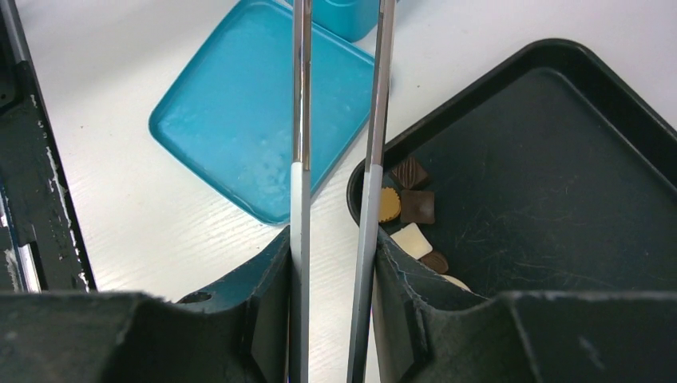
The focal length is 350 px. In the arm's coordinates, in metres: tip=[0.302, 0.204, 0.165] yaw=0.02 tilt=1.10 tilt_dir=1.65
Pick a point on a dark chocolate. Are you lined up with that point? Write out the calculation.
Dark chocolate: at (417, 213)
Spot straight below the gripper: (333, 231)
Error right in the image: about 0.052 m
Error up in the image: about 0.027 m
Image right, in the arm's axes = (cos(yaw), sin(yaw)) = (cos(0.02), sin(0.02)) = (1.000, 0.020)
Image up, in the arm's axes = (-sin(yaw), cos(yaw)) = (-0.020, 1.000)
Move = error right * image right + error up * image up = 0.052 * (1.000, 0.020) + 0.027 * (-0.020, 1.000) = (0.051, 0.028) m
Target = tip + move = (0.302, 0.204) + (0.051, 0.028) = (0.353, 0.232) m
Distance to move = sqrt(0.051^2 + 0.028^2) = 0.058 m
Lined up (within 0.02 m)? 0.058 >= 0.02, so no
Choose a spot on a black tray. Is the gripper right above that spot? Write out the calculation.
Black tray: at (544, 151)
Spot straight below the gripper: (333, 231)
Error right in the image: about 0.163 m
Error up in the image: about 0.081 m
Image right, in the arm's axes = (cos(yaw), sin(yaw)) = (cos(0.02), sin(0.02)) = (1.000, 0.020)
Image up, in the arm's axes = (-sin(yaw), cos(yaw)) = (-0.020, 1.000)
Move = error right * image right + error up * image up = 0.163 * (1.000, 0.020) + 0.081 * (-0.020, 1.000) = (0.161, 0.084) m
Target = tip + move = (0.302, 0.204) + (0.161, 0.084) = (0.463, 0.288) m
Distance to move = sqrt(0.161^2 + 0.084^2) = 0.182 m
Lined up (within 0.02 m)? 0.182 >= 0.02, so no
